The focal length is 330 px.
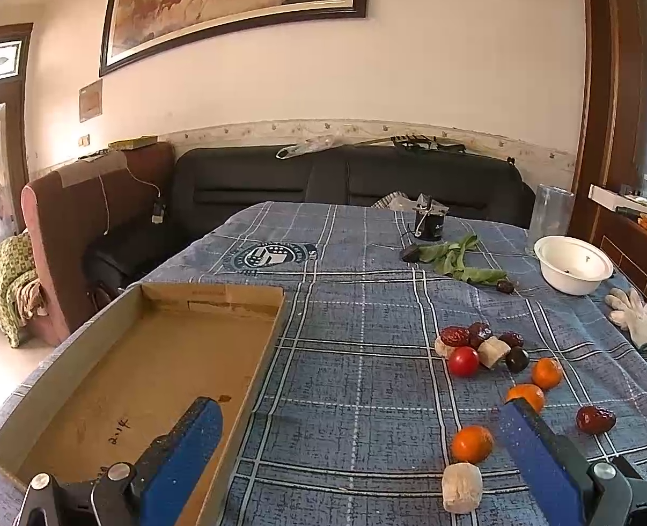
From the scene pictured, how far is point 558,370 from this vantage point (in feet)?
0.810

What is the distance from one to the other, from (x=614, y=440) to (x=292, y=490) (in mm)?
287

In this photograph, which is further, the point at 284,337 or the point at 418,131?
the point at 418,131

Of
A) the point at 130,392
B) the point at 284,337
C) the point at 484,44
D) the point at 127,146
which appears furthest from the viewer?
the point at 127,146

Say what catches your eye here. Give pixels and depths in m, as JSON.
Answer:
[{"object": "white glove", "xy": [636, 315], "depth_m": 0.316}, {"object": "empty cardboard tray", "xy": [110, 392], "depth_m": 0.246}, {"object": "white bowl", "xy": [573, 264], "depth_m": 0.469}, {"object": "red tomato", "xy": [463, 360], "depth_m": 0.275}]

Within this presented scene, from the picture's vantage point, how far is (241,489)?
18.1 centimetres

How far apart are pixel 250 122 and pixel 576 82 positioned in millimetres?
1779

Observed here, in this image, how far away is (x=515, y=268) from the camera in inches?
19.90

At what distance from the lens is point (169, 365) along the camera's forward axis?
289 millimetres

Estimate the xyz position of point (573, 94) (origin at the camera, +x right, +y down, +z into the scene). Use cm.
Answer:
(125.5, -95.1, 119.7)

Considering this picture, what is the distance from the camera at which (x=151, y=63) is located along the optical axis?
1654mm

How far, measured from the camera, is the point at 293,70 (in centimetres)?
153.3

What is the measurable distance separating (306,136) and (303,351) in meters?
1.525

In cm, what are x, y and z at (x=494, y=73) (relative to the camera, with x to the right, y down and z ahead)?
(80.6, -98.7, 129.5)

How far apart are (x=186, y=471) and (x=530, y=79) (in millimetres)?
1883

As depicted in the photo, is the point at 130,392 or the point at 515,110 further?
the point at 515,110

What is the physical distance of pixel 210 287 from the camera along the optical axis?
0.375 meters

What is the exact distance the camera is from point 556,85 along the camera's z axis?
3.978 ft
